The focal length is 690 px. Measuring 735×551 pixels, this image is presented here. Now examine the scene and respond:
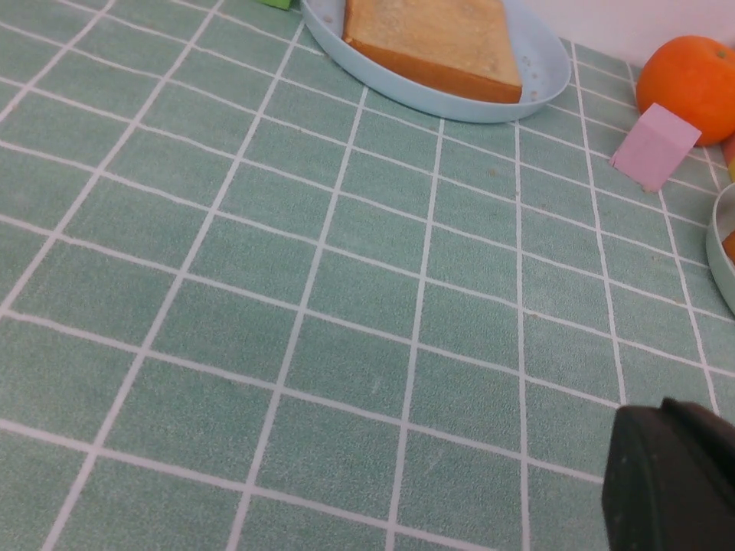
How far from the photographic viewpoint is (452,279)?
1.077ft

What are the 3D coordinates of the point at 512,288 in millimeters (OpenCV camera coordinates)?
(71, 6, 337)

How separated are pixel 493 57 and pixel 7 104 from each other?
264 mm

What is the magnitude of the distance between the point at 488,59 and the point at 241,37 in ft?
0.480

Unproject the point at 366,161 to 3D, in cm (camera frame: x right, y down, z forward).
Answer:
(-0.1, -6.1, 36.6)

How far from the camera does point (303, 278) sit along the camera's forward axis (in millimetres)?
300

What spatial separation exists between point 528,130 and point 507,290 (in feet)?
0.465

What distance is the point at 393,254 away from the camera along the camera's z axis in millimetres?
328

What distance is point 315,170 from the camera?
1.149ft

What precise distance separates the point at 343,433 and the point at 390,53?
9.21 inches

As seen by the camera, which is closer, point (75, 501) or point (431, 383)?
point (75, 501)

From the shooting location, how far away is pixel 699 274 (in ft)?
1.264

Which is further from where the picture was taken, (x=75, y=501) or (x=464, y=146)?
(x=464, y=146)

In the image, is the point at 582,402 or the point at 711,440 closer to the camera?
the point at 711,440

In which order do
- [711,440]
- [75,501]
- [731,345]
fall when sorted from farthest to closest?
[731,345] → [75,501] → [711,440]

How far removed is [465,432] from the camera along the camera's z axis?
10.56 inches

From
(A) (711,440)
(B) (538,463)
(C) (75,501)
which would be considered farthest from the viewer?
(B) (538,463)

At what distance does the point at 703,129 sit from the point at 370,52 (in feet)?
0.752

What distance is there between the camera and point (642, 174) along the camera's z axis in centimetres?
42.0

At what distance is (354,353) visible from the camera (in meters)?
0.279

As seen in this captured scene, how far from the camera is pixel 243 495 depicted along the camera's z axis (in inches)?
8.76

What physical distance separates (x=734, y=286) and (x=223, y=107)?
28.2cm

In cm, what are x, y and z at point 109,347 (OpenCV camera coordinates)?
(-9.0, 2.5, 24.6)
